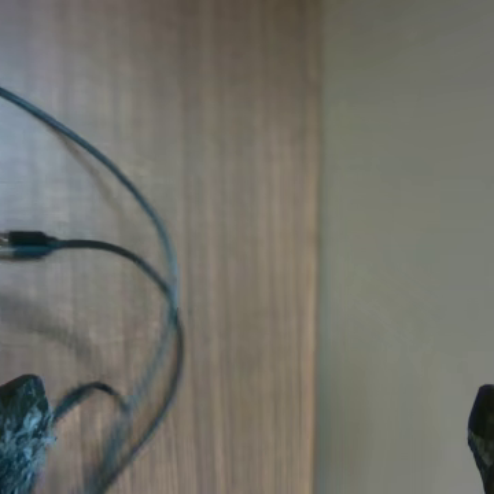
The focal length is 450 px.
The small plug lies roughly 7.4 in from the fingertips.
